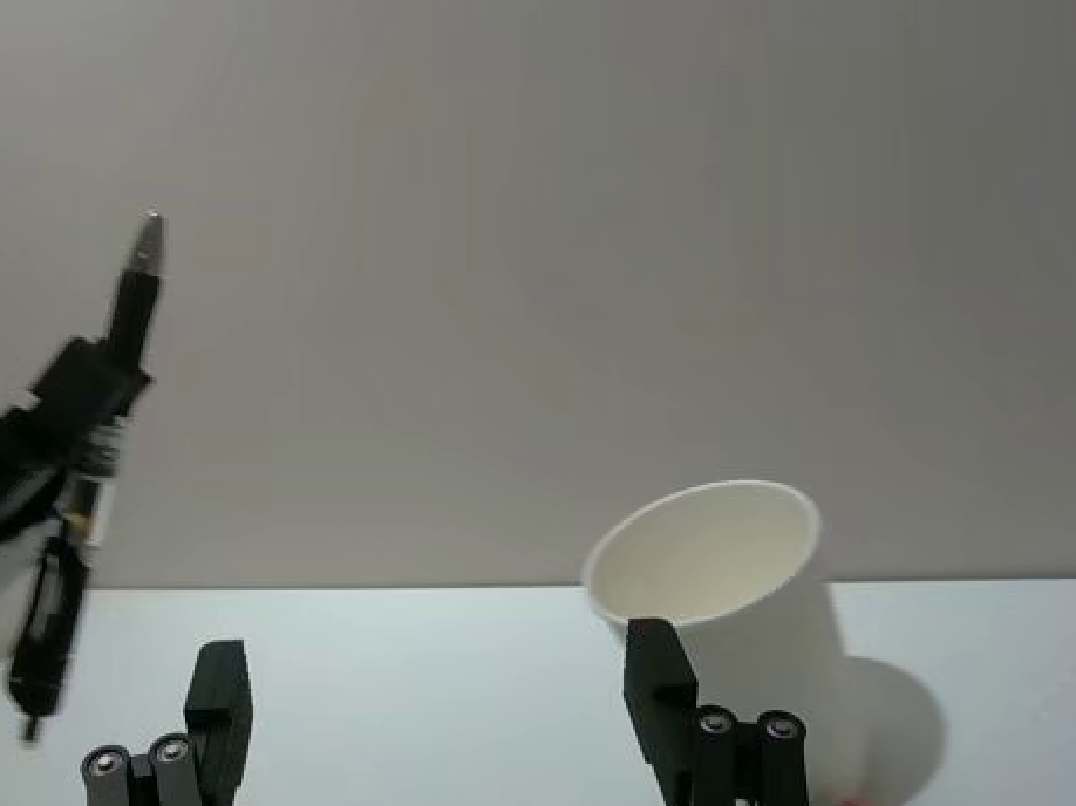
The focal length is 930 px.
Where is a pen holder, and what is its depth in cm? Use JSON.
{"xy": [725, 577], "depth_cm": 38.8}
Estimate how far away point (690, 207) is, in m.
0.406
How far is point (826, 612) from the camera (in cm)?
33.2
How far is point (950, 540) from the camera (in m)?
0.426
